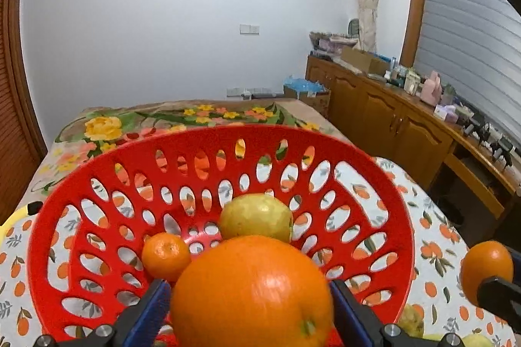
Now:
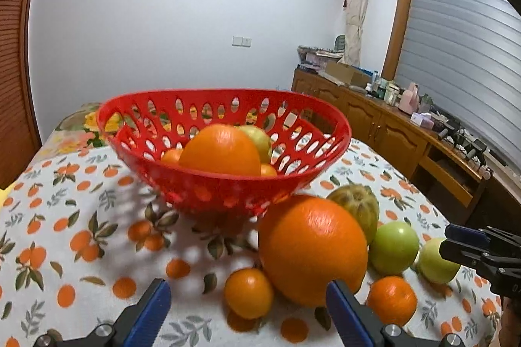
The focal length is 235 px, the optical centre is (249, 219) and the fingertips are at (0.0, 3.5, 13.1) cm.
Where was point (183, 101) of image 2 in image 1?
[167, 151]
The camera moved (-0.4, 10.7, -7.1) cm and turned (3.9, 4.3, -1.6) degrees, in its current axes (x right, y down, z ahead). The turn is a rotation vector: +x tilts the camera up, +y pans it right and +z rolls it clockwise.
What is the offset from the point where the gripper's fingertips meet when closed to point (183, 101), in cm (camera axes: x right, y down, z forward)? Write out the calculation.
In image 1: (167, 151)
Lens distortion: too large to triangulate
Depth by eye ≈ 28.0 cm
Right of the camera ≈ -8.9 cm
Down from the camera ≈ -16.0 cm
Offset = (right, down, depth) - fingertips = (-8.9, -16.0, 28.0) - (0.0, 3.5, 13.1) = (-8.9, -19.5, 14.9) cm
Would closing now pinch that exact spot? no
